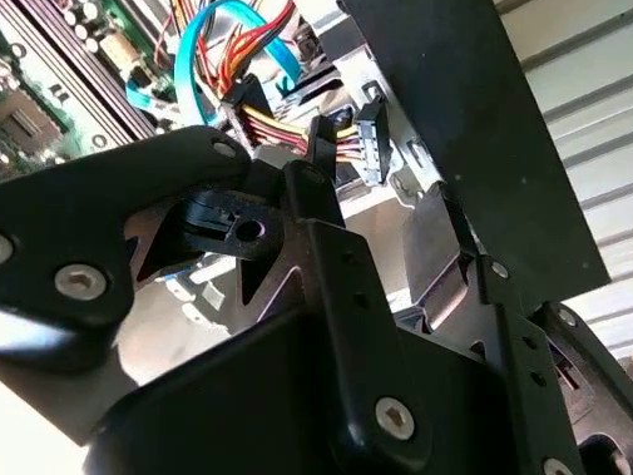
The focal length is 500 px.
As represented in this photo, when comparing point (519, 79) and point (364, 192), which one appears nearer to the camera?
point (519, 79)

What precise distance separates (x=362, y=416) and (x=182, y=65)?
5.32 inches

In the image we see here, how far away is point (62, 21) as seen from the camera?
12.06 inches

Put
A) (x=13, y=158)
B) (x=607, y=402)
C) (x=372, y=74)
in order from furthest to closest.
(x=13, y=158) → (x=372, y=74) → (x=607, y=402)

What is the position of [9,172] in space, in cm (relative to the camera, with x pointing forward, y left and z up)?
(39.2, 23.7, 5.1)

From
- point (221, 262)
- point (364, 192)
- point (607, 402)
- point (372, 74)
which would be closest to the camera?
point (607, 402)

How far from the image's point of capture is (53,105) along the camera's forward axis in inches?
13.87

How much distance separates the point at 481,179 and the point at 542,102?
193mm

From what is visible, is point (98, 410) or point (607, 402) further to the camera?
point (607, 402)

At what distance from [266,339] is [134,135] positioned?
1.025 feet

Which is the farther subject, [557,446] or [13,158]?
[13,158]

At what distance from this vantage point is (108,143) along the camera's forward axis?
362 mm

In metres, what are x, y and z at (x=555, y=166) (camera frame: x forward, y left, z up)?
(0.153, -0.077, 0.023)

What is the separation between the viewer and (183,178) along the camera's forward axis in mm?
94

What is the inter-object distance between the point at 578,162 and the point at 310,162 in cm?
27.6

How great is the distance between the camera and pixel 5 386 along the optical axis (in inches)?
2.44

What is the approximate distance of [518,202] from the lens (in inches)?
6.42

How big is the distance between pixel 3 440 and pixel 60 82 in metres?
0.33

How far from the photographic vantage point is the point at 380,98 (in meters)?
0.15

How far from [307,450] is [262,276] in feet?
0.18

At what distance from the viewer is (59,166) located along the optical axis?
82 millimetres

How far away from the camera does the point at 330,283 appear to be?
3.22 inches

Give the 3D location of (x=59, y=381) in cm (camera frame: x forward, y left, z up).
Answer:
(6.6, 3.3, -1.8)
